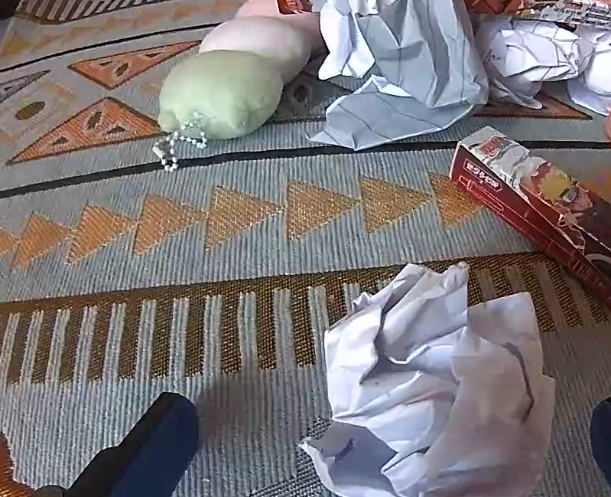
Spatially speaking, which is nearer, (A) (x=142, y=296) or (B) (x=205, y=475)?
(B) (x=205, y=475)

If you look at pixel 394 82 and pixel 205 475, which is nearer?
pixel 205 475

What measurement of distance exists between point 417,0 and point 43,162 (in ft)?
0.565

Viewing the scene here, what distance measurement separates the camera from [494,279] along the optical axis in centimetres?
14.1

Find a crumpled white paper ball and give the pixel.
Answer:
[439,403]

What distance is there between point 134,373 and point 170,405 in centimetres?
3.1

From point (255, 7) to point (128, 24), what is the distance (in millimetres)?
120

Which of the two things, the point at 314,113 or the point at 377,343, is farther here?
the point at 314,113

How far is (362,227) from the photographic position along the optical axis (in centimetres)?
15.7

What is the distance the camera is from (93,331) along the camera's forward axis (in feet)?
0.445

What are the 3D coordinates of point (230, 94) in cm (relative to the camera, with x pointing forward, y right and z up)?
(16.6, -2.9, 5.6)

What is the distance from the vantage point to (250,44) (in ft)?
0.619

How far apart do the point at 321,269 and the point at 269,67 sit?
0.085m

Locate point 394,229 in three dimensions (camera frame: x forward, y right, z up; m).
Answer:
(0.156, 0.030, 0.006)

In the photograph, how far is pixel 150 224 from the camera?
162mm

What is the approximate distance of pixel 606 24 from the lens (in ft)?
0.540

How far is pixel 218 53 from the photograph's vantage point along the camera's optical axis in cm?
17.7

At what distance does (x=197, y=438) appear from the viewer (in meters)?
0.112
